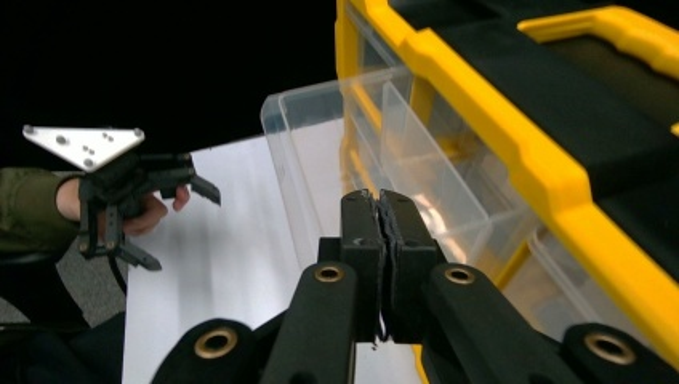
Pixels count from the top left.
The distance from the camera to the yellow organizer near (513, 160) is 15 cm.
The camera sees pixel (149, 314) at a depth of 42 cm.
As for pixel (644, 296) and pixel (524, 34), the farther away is pixel (524, 34).
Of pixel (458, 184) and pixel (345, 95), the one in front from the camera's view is pixel (458, 184).
